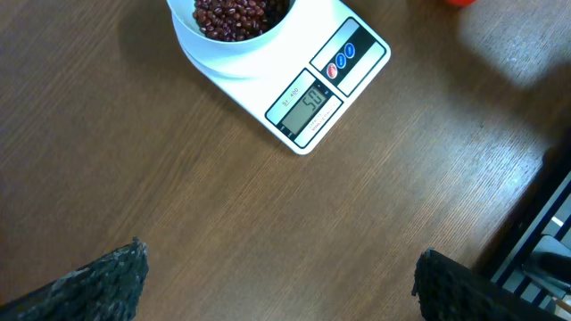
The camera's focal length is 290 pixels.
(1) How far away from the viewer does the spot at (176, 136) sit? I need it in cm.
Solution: 32.5 cm
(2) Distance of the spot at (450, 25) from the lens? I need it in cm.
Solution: 32.6 cm
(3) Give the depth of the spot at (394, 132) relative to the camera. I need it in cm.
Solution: 32.2 cm
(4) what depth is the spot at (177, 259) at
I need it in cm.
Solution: 31.9 cm
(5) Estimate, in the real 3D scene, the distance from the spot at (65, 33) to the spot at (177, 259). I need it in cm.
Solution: 29.3 cm
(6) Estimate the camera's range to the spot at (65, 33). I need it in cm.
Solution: 33.4 cm
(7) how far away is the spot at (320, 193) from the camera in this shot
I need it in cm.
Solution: 32.0 cm
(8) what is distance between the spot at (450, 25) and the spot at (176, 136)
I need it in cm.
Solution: 33.5 cm
